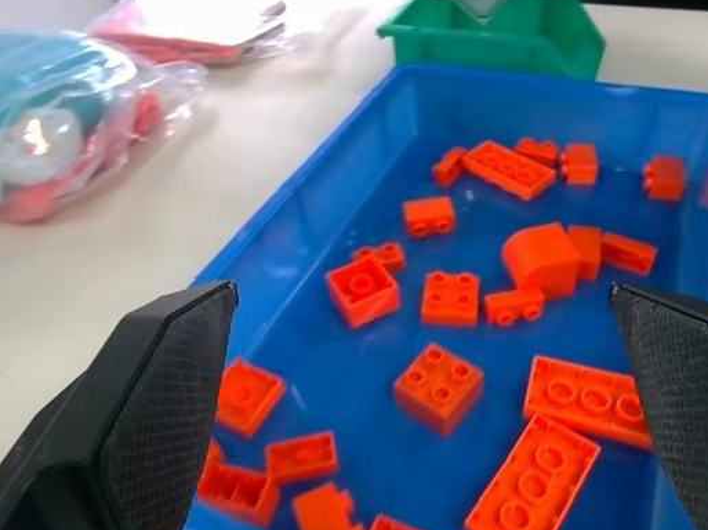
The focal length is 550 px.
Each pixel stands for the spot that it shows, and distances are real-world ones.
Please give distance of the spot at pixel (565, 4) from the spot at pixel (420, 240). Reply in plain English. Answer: Measured point to point, the spot at pixel (565, 4) and the spot at pixel (420, 240) are 27.1 cm apart.
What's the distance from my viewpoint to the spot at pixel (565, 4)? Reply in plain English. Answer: From the lens, the spot at pixel (565, 4) is about 44.9 cm away.
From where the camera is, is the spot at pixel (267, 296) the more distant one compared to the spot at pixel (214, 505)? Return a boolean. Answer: true
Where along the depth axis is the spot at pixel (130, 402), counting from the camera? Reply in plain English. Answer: The image puts the spot at pixel (130, 402) at a depth of 6.3 cm.
